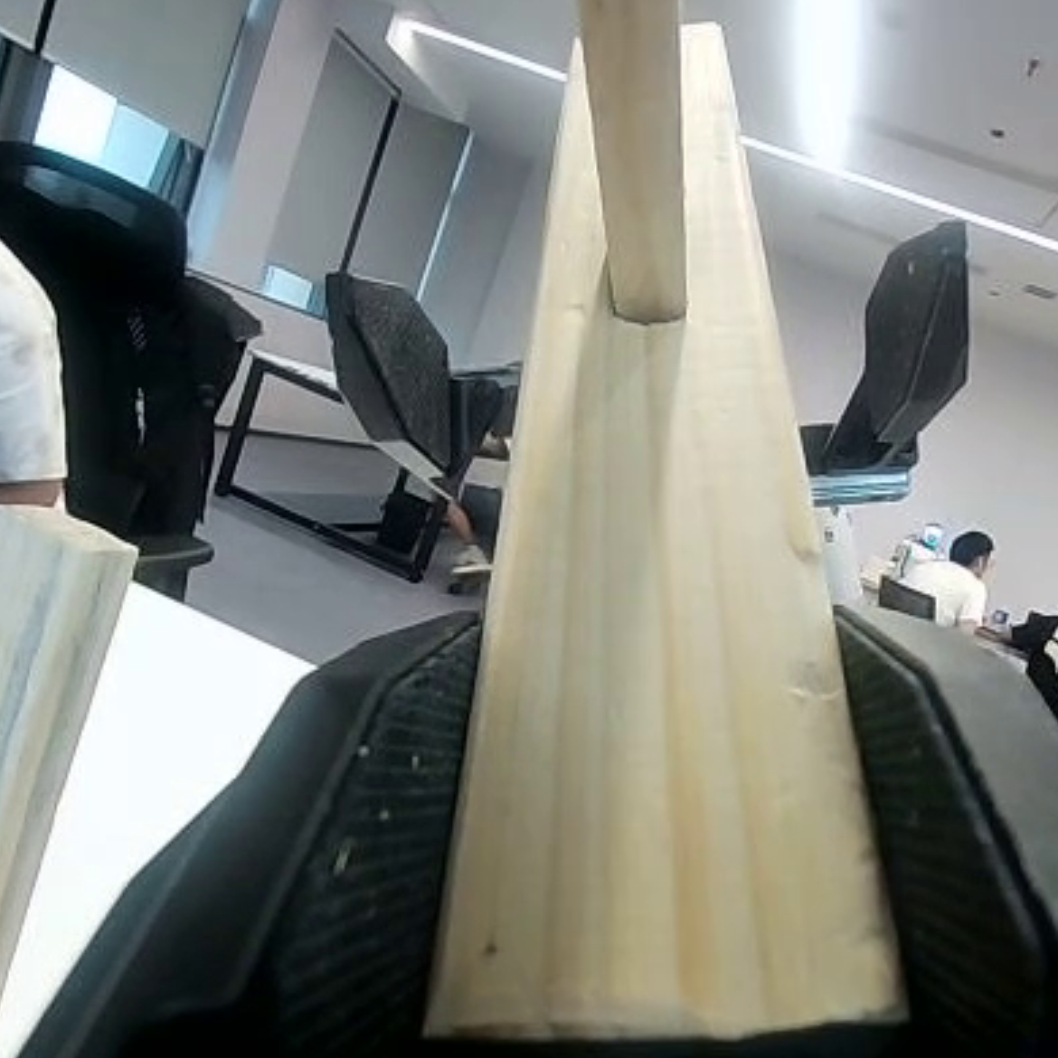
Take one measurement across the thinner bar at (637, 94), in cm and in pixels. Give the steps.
True size ≈ 1.0 cm
Endpoints: (590, 96), (679, 93)
Size in pixels = √((679 − 590)² + (96 − 93)²) = 89 px
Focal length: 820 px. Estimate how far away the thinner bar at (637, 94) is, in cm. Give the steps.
Distance from the camera = focal length × true size / size in pixels = 820 × 1.0 / 89 = 9.2 cm
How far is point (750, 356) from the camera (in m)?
0.117
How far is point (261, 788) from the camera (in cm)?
6.2
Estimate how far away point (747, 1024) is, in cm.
6.7
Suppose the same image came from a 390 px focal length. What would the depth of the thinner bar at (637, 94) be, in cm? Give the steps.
Distance from the camera = focal length × true size / size in pixels = 390 × 1.0 / 89 = 4.4 cm
